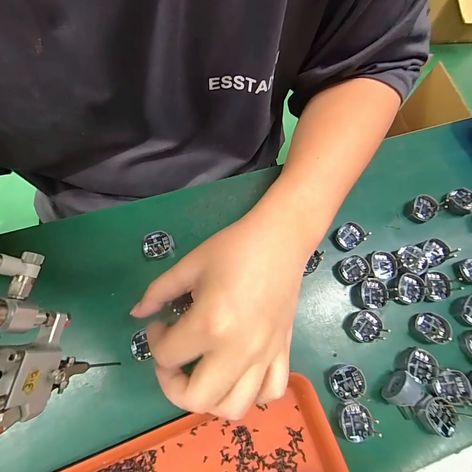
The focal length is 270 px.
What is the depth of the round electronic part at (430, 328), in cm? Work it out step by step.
Edges: (414, 328), (451, 328)
True size ~ 3.4 cm
Size in the image = 451 - 414 = 37 px
Distance from the camera = focal length * true size / size in the image = 270 * 3.4 / 37 = 24.8 cm
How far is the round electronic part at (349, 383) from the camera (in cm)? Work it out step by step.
Edges: (328, 383), (366, 383)
True size ~ 3.2 cm
Size in the image = 366 - 328 = 38 px
Distance from the camera = focal length * true size / size in the image = 270 * 3.2 / 38 = 22.7 cm
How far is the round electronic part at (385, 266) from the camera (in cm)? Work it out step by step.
Edges: (383, 251), (383, 281)
True size ~ 2.9 cm
Size in the image = 281 - 251 = 30 px
Distance from the camera = focal length * true size / size in the image = 270 * 2.9 / 30 = 26.1 cm
